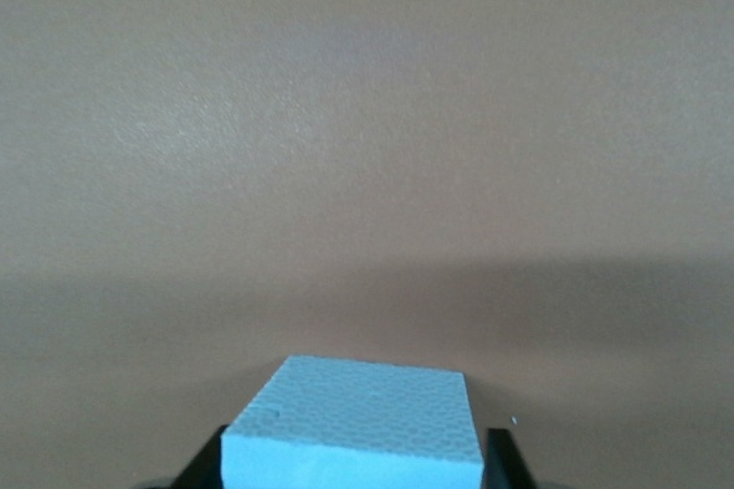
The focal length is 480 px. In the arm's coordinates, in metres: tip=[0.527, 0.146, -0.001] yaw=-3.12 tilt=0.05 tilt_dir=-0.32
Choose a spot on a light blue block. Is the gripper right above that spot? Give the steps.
Light blue block: at (352, 461)
Spot straight below the gripper: (368, 444)
Gap right in the image ≈ 0.001 m
Gap up in the image ≈ 0.021 m (measured in the arm's xy plane; from this camera angle, the point appears below the landing spot)
Image right, in the arm's axes = (cos(yaw), sin(yaw)) = (cos(-3.12), sin(-3.12)) = (-1.000, -0.022)
Image up, in the arm's axes = (-sin(yaw), cos(yaw)) = (0.022, -1.000)
Move = gap right × image right + gap up × image up = 0.001 × (-1.000, -0.022) + 0.021 × (0.022, -1.000) = (-0.001, -0.021) m
Target = tip + move = (0.527, 0.146) + (-0.001, -0.021) = (0.526, 0.125) m
Length of the move = √((-0.001)² + (-0.021)²) = 0.021 m
Lined up (within 0.02 m)? 0.021 ≥ 0.02, so no
